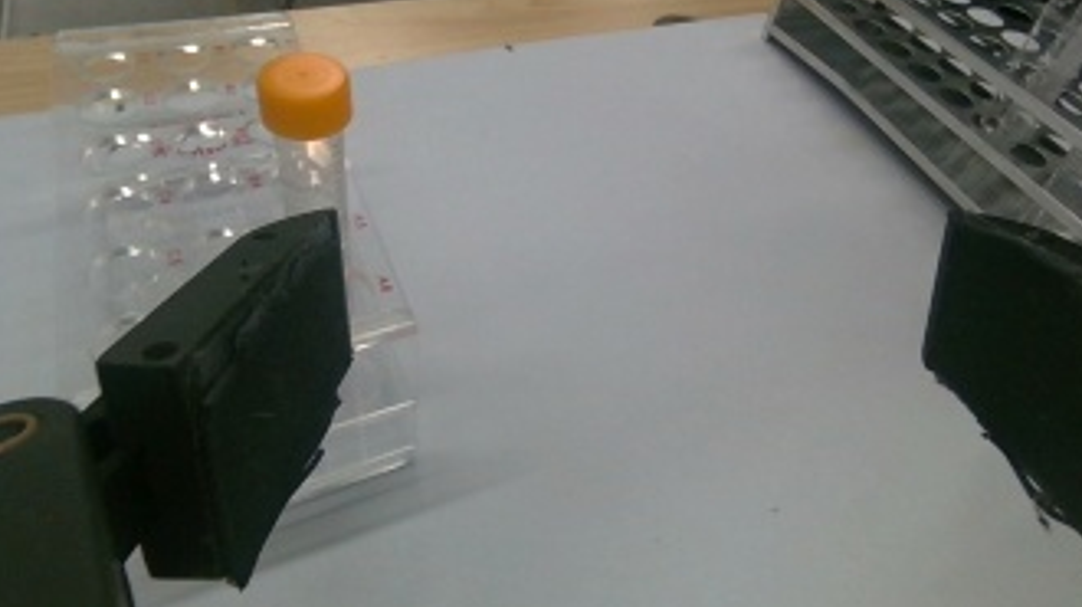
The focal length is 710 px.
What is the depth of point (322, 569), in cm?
20.2
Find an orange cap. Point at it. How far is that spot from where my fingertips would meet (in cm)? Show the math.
Where the fingertips would meet: pixel (626, 249), depth ≈ 11.2 cm
Orange cap: pixel (306, 80), depth ≈ 16.2 cm
Forward = object depth - fingertip depth = 16.2 - 11.2 = 5.0 cm
Right of the fingertips ≈ -6.8 cm
Down from the fingertips ≈ -3.7 cm
Distance = sqrt(forward^2 + right^2 + down^2) = sqrt(5.0^2 + (-6.8)^2 + (-3.7)^2) = 9.2 cm
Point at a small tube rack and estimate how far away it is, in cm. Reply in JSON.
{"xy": [919, 11], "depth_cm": 36.2}
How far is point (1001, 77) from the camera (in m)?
0.328
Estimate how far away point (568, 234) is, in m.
0.313
